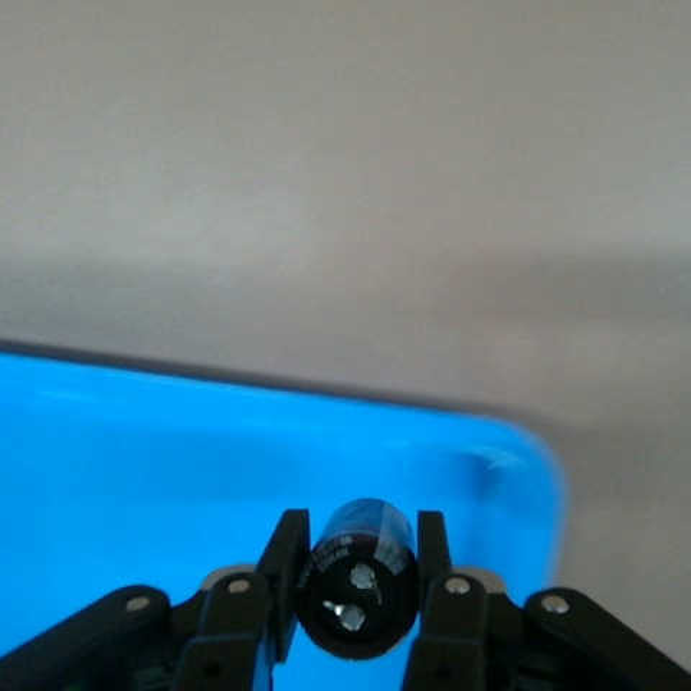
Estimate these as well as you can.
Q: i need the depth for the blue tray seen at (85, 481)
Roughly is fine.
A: 28 cm or so.
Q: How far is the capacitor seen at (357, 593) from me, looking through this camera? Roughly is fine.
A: Approximately 13 cm.
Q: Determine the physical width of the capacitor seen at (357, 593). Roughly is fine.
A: Probably around 3 cm.
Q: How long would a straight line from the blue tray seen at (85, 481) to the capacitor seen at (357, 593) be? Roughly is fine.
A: Straight line: 21 cm.
